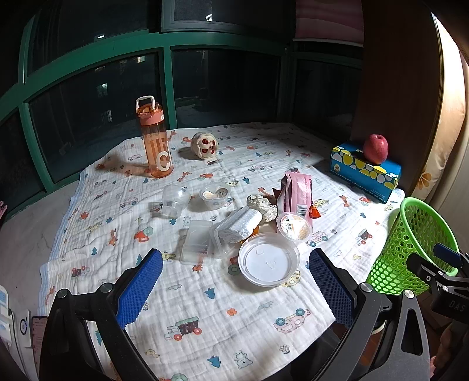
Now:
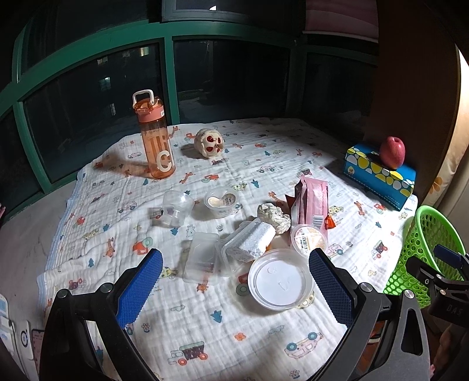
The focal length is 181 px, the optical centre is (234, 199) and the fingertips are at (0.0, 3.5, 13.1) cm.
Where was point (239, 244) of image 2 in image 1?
[229, 226]
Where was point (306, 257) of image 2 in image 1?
[291, 240]
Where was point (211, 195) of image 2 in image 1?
[206, 190]
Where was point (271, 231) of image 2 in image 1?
[258, 216]
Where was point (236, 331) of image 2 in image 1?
[228, 307]
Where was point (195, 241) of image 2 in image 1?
[191, 228]
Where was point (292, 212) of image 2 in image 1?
[278, 201]
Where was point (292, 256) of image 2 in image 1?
[278, 240]
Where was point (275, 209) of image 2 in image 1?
[262, 199]
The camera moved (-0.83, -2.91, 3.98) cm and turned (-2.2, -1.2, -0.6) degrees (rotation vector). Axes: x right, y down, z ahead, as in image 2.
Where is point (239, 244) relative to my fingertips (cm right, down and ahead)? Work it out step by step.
Match in image 1: (229, 226)
Lens distortion: small
With the camera's turn undone = (229, 226) rotated by (2.2, 1.2, 0.6) degrees = (233, 219)
Disparity in y = 219 − 244 = -25 px
Pixels from centre = 219 − 199 = 20 px
Depth = (focal length × move down − pixels from centre × move ahead) ÷ disparity = (181 × (-2.91) − 20 × 3.98) ÷ (-25) = (-526.71 − 79.6) ÷ (-25) = -606.31 ÷ (-25) = 24.3 cm
Right of the camera ≈ 0.7 cm
Down from the camera ≈ 6.2 cm
Offset = (right, down, depth) − fingertips = (0.7, 6.2, 24.3) − (0.0, 3.5, 13.1) = (0.7, 2.7, 11.2) cm
Would the fingertips close on that exact spot? no
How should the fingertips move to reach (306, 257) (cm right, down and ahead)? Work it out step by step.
Match in image 1: (291, 240)
Lens distortion: too large to triangulate
Depth by eye ≈ 24.9 cm
Right of the camera ≈ 10.9 cm
Down from the camera ≈ 8.8 cm
Offset = (right, down, depth) − fingertips = (10.9, 8.8, 24.9) − (0.0, 3.5, 13.1) = (10.9, 5.3, 11.8) cm
Would the fingertips close on that exact spot? no
